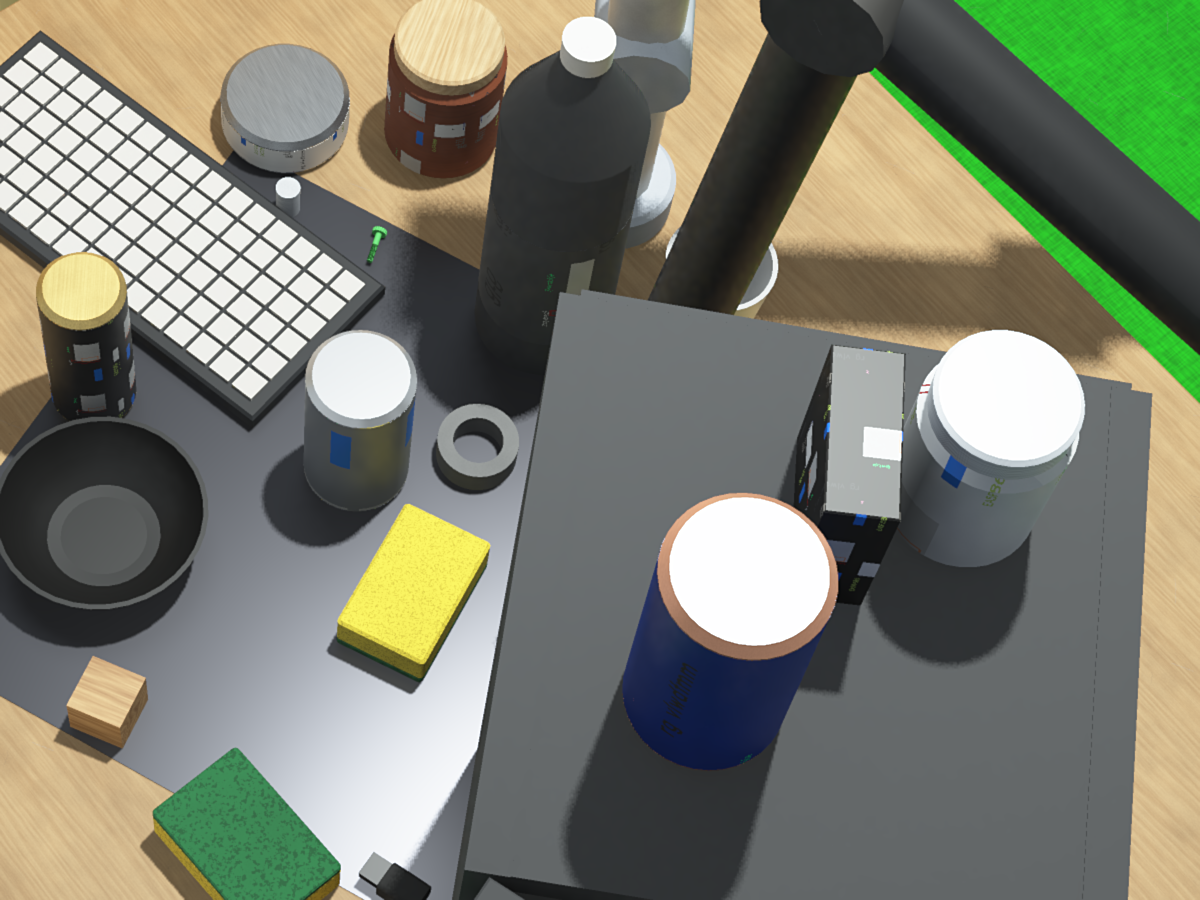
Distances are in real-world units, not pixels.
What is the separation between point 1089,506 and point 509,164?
545 millimetres

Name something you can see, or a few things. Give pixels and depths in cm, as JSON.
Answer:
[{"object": "box", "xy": [854, 461], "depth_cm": 106.3}]

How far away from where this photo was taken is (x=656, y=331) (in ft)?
3.85

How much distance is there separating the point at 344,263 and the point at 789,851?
0.81m

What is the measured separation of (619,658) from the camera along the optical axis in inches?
43.48

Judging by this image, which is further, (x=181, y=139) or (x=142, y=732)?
(x=181, y=139)

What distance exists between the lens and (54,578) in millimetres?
1675

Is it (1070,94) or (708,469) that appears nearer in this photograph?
(708,469)

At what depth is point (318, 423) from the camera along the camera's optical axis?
1639mm

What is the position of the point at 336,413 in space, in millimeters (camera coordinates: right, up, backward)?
(-155, 21, -1621)

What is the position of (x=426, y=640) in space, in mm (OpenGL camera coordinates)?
(-104, -115, -1658)

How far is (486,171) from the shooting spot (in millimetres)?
1852

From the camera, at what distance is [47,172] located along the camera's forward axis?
1796 millimetres

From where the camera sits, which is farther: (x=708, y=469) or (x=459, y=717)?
(x=459, y=717)

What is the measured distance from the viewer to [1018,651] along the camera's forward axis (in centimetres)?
112.4

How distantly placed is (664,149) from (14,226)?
42.8 centimetres

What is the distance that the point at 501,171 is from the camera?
161.8 cm

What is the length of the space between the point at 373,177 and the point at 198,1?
183 mm
